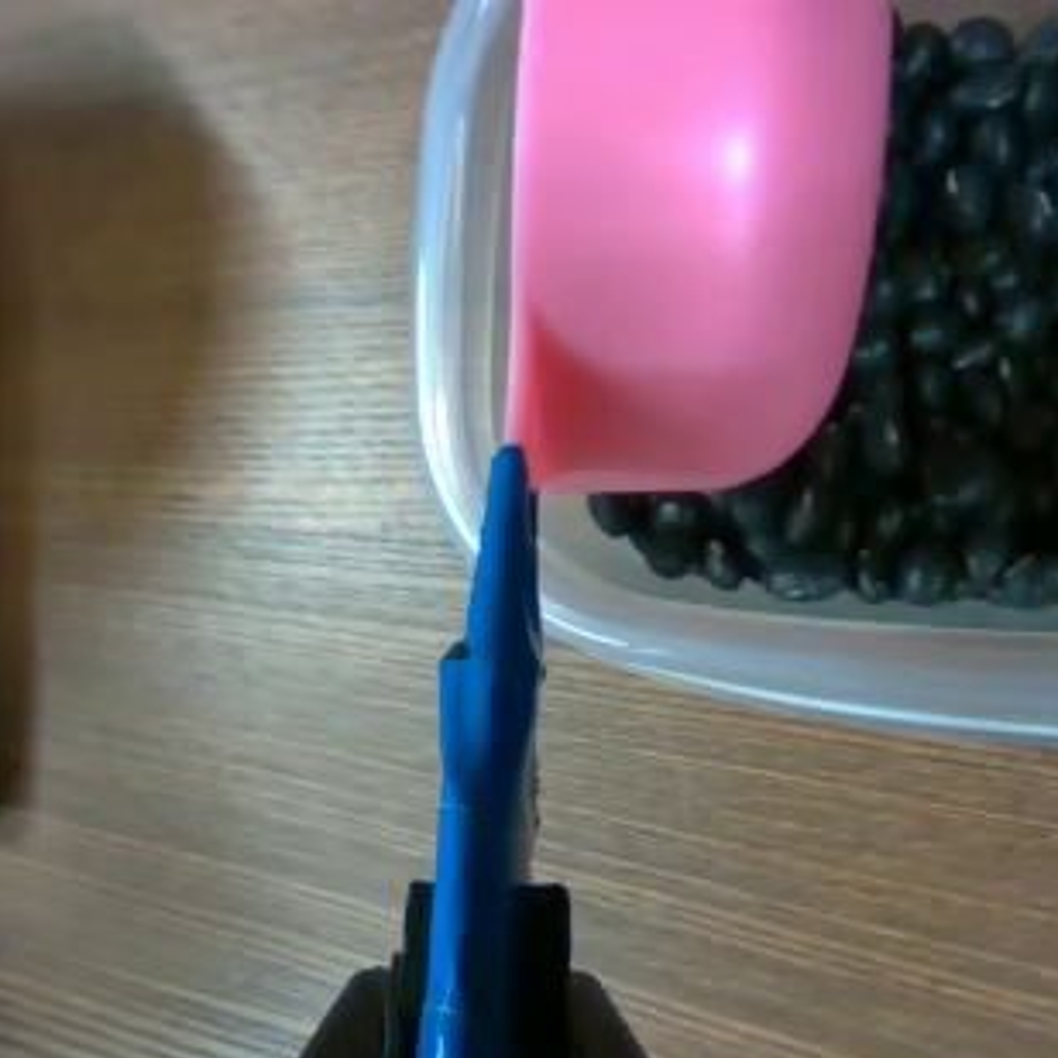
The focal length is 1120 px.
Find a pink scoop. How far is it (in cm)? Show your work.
Position in the image: (702, 104)
Edge pixels: (512, 241), (869, 248)
Apparent span = sqrt((869 - 512)**2 + (248 - 241)**2) = 357 px
Real span ~ 4.1 cm
Distance = focal length * real span / apparent span = 1120 * 4.1 / 357 = 12.9 cm
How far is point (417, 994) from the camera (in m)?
0.08
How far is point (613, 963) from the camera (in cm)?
23.0
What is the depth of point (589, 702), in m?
0.23
